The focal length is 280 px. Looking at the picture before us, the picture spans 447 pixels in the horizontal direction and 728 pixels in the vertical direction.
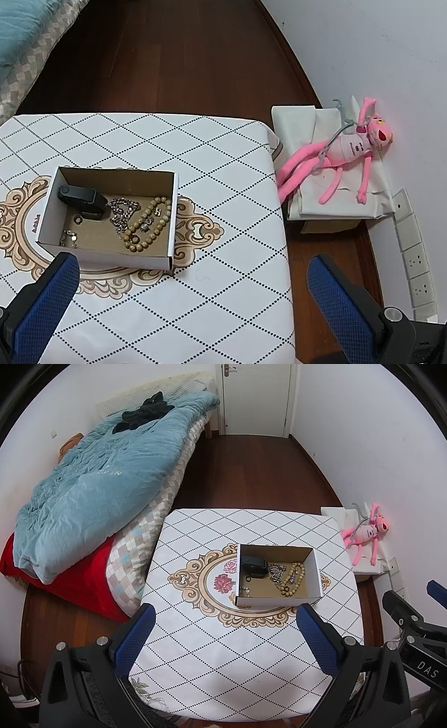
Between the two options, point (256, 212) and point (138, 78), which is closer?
point (256, 212)

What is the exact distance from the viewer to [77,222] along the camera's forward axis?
1.212 ft

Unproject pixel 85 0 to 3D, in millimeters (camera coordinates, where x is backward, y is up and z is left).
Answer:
(-893, 791, 579)

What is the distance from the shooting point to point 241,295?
364 mm

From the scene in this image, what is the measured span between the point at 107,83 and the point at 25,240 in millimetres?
1033

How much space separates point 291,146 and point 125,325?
2.314ft

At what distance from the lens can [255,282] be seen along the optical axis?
1.235ft

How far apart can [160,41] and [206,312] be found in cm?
150.6

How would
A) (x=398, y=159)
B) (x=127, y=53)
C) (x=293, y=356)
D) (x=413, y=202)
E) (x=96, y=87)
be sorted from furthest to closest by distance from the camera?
(x=127, y=53), (x=96, y=87), (x=398, y=159), (x=413, y=202), (x=293, y=356)

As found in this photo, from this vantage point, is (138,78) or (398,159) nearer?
(398,159)

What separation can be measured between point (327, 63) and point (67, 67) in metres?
1.298

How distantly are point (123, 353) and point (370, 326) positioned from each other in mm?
338

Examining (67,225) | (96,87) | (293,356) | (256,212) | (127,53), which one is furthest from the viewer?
(127,53)

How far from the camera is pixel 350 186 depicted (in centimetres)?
81.7

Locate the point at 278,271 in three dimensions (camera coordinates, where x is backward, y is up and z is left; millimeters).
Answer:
(-389, -132, -83)

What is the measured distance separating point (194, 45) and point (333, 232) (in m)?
1.224

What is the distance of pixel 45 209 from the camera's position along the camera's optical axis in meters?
0.306

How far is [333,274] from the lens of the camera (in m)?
0.090

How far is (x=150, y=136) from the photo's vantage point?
0.482 meters

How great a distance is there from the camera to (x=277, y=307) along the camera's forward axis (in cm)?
36.0

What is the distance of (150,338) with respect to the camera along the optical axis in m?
0.312

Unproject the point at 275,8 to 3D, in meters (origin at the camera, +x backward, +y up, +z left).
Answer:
(-1.578, 1.156, -0.382)

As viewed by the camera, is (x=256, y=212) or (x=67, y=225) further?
(x=256, y=212)
